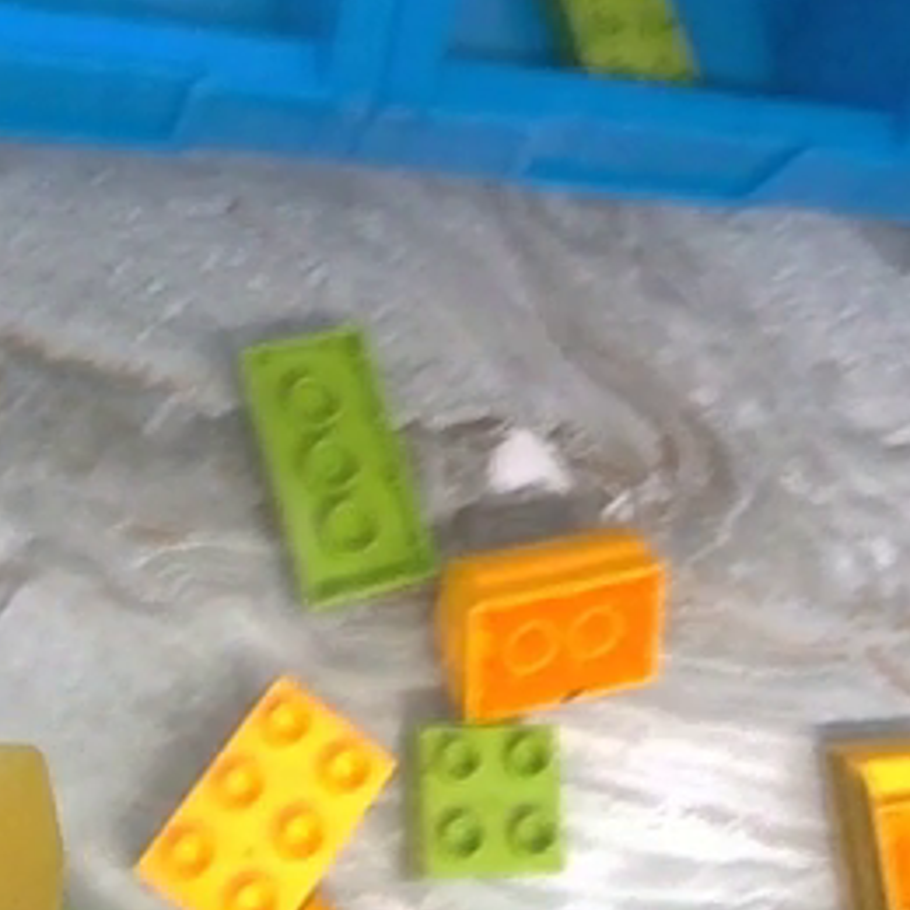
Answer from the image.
- Is the orange brick @ <547, 628> wider than 2 centimetres in width? True or false?
- True.
- From this view, does the long green brick @ <330, 463> appear narrower than 1.9 centimetres? True or false?
- False.
- one word, left or right: which side of the orange brick @ <547, 628> is the long green brick @ <330, 463> on in the picture?
- Left.
- In the image, going from the long green brick @ <330, 463> to the orange brick @ <547, 628>, is the direction up or down?
- Down.
